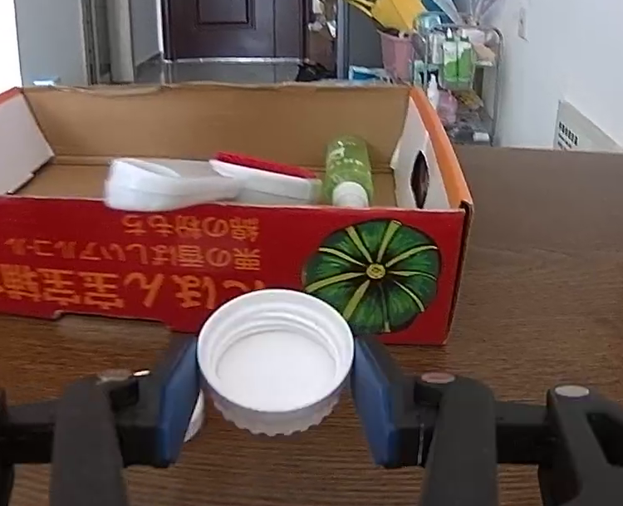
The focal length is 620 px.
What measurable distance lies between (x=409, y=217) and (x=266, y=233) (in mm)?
59

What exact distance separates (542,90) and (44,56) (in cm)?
239.1

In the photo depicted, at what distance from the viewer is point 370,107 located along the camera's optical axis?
1.494 ft

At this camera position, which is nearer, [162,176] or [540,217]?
[162,176]

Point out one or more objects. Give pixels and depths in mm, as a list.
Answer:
- white cap (275, 374): 132 mm
- red cardboard box (150, 262): 268 mm

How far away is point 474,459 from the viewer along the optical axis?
0.074 m

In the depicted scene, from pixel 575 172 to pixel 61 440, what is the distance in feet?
1.652

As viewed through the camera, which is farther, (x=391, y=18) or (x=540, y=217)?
(x=391, y=18)

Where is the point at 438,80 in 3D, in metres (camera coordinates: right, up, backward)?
(0.402, 0.536, -1.864)

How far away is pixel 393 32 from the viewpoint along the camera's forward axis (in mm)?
2507

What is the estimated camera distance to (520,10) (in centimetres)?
166.6

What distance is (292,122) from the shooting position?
46.4cm

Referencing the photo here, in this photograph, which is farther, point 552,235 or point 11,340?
point 552,235

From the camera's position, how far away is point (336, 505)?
0.666 feet

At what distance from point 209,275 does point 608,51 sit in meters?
1.128

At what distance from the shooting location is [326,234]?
255mm

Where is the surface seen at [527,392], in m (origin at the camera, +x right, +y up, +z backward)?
(0.094, -0.062, -0.254)

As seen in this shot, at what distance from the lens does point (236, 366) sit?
0.435ft
